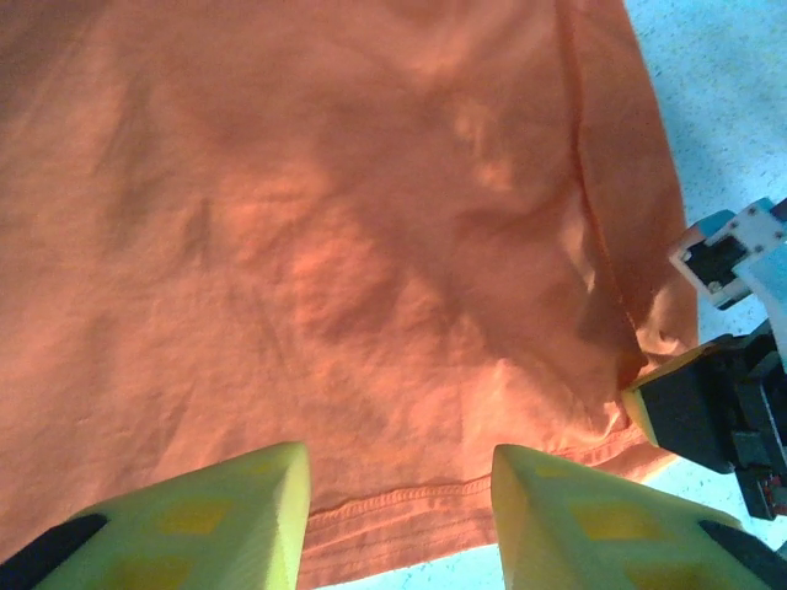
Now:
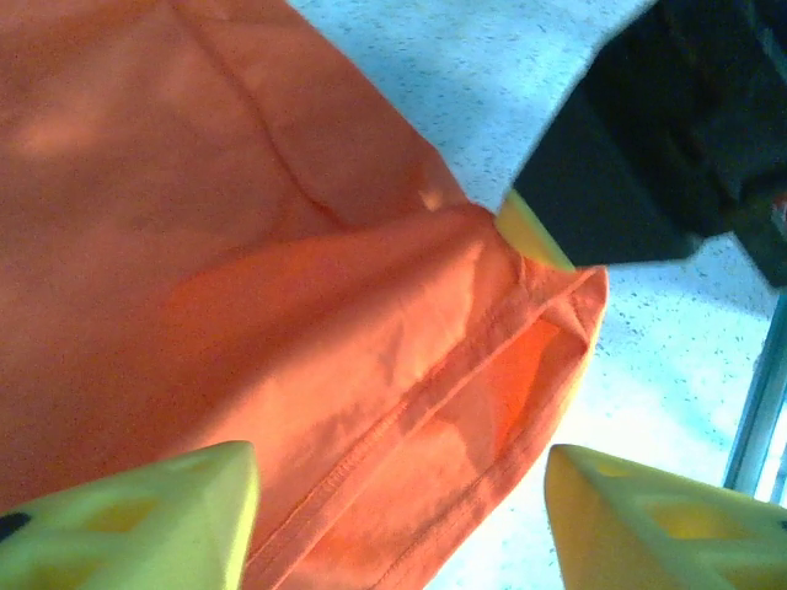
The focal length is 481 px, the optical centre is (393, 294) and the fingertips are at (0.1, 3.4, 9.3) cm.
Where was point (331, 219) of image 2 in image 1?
[591, 225]
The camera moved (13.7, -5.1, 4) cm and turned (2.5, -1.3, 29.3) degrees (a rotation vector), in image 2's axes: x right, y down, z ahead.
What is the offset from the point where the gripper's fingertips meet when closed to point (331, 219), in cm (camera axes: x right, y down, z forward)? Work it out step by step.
Same point in image 1: (591, 225)
Lens distortion: small
With the camera's turn undone = (591, 225) rotated by (-2.5, 1.3, -29.3) degrees = (547, 154)
Disparity in x = 547 - 331 = 216 px
Pixels from centre = 547 - 393 = 154 px
Depth = (focal length * move right - pixels from centre * move ahead) / disparity = (481 * 13.7 - 154 * 4) / 216 = (6589.7 - 616) / 216 = 5973.7 / 216 = 27.7 cm
Right of the camera = (x - centre x) * depth / focal length = (331 - 393) * 27.7 / 481 = -3.6 cm
Down from the camera = (y - centre y) * depth / focal length = (219 - 294) * 27.7 / 481 = -4.3 cm
Offset = (right, down, depth) - fingertips = (-3.6, -4.3, 27.7) - (0.1, 3.4, 9.3) = (-3.7, -7.7, 18.4) cm
Would closing now pinch that exact spot? no
